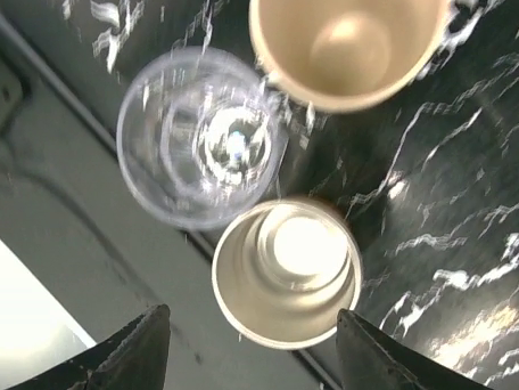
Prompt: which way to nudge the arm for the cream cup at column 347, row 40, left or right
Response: Right.

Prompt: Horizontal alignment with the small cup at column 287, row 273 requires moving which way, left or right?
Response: Right.

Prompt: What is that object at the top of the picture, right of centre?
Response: A beige cup

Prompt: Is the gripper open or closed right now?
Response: Open

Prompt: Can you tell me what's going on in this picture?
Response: A gripper is positioned near three cups, one clear and two beige or cream, on a dark surface with white marble-like veins beside a plain grey area.

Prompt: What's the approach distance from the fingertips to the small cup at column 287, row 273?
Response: About 0.107 m.

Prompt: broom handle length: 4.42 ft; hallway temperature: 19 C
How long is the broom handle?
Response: The broom handle is 4.42 ft long.

